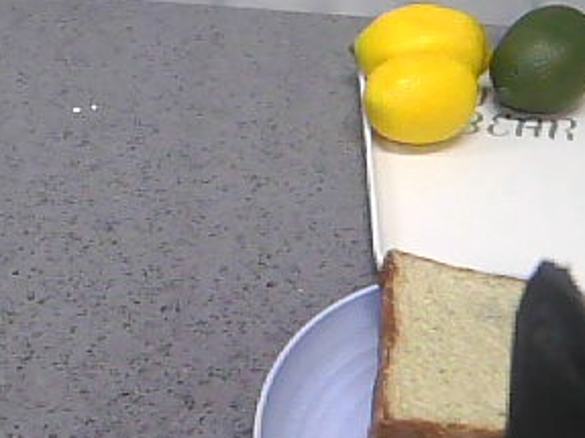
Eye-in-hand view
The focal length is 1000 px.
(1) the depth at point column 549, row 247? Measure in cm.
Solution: Close to 55.1 centimeters.
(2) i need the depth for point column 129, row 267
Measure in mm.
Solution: It's about 513 millimeters away.
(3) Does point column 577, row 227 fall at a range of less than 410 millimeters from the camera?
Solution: no
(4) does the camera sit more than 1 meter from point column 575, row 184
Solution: no
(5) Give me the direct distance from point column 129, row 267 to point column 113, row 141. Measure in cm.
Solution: Looks like 12.6 centimeters.
